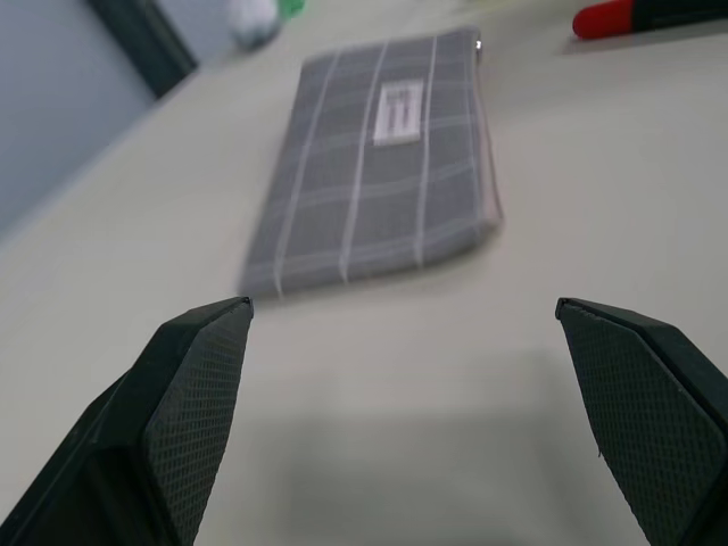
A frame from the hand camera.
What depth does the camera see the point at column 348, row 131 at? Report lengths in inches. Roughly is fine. 10in
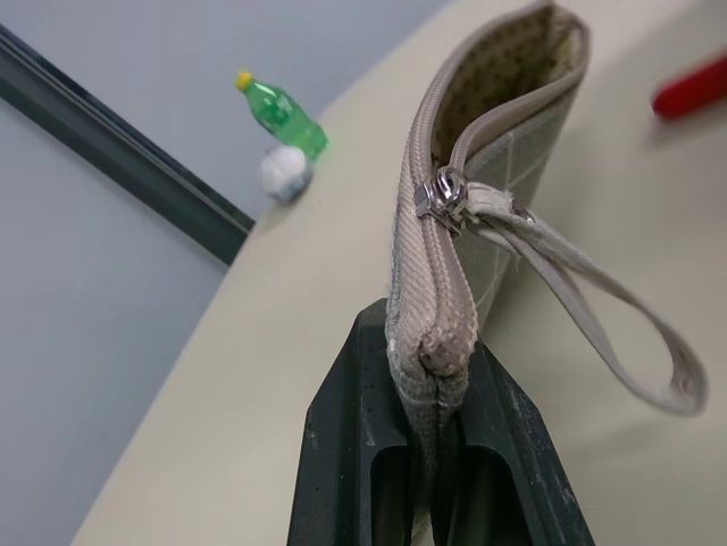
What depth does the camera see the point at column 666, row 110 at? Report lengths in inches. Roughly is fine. 8in
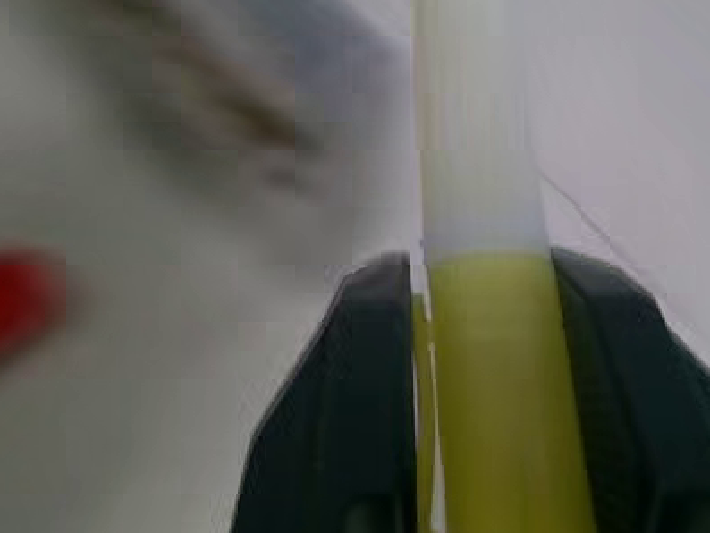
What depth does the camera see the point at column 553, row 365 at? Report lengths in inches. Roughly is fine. 3in
